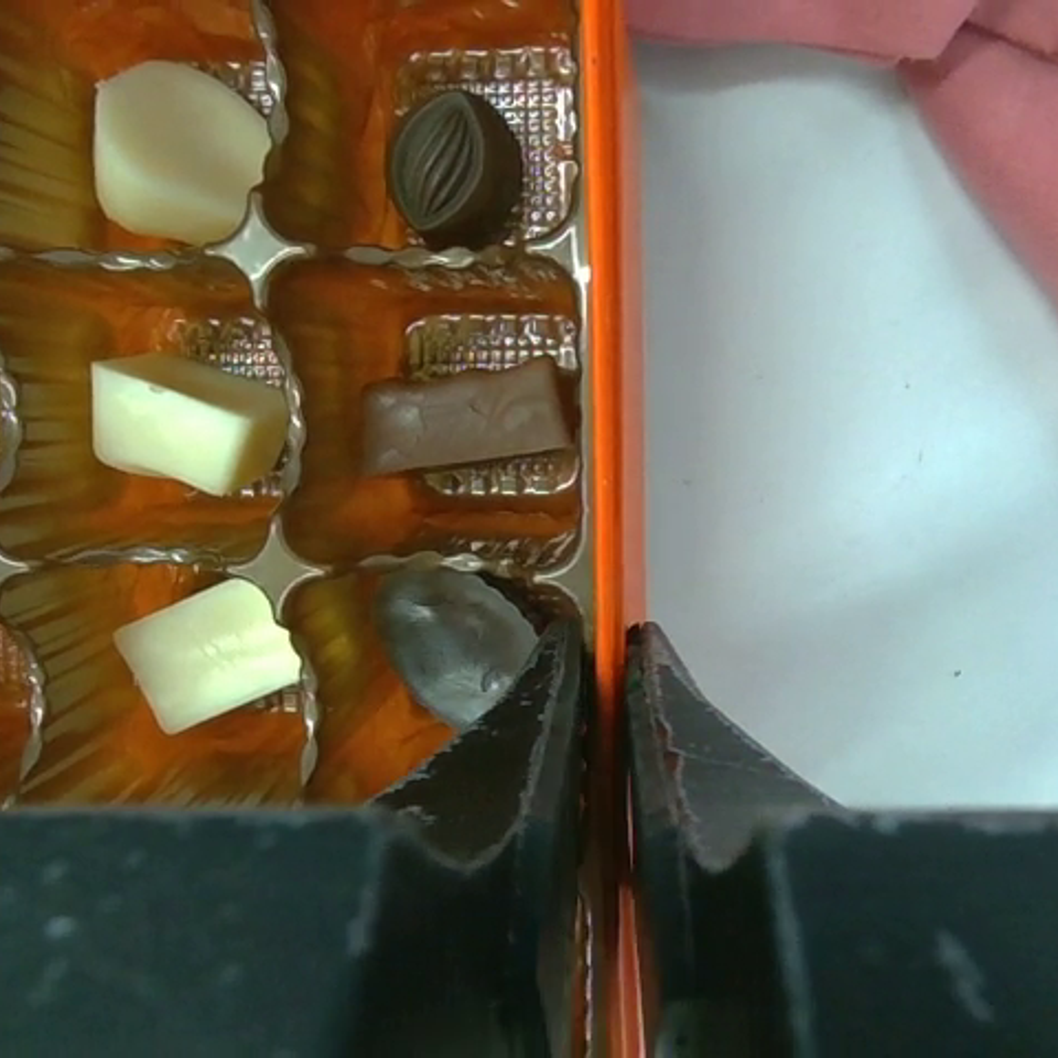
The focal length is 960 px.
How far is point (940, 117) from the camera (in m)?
0.175
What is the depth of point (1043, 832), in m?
0.034
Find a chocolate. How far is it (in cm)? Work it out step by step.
Location: (452, 164)
Endpoints: (456, 91), (456, 245)
Size in pixels = 245 - 91 = 154 px
Actual size ≈ 2.4 cm
Distance from the camera = focal length * actual size / size in pixels = 960 * 2.4 / 154 = 15.0 cm
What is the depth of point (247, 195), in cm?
15.6
